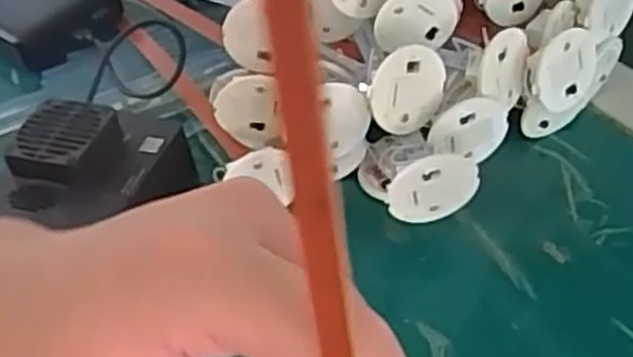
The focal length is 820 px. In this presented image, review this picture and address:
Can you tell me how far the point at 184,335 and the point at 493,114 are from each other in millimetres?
210

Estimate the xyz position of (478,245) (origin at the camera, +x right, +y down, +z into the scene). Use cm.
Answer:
(7.3, 3.0, 36.8)

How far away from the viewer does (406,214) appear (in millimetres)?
344

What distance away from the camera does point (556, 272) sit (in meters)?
0.35

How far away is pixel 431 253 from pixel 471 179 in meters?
0.05

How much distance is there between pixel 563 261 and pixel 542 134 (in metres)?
0.08

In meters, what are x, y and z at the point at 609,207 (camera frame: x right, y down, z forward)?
(0.134, 0.013, 0.370)

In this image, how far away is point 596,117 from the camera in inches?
16.31

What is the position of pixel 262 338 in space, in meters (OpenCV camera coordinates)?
(-0.011, 0.033, 0.174)

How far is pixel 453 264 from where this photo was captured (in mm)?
367

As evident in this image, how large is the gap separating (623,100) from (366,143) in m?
0.15

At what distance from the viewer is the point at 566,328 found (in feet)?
1.08

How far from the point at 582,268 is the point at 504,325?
0.04m

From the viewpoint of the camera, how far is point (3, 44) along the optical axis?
49.9 cm

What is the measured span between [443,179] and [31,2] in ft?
1.02

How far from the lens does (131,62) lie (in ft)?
1.57

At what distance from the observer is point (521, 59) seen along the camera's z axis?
14.35 inches

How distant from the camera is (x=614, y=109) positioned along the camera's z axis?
420mm
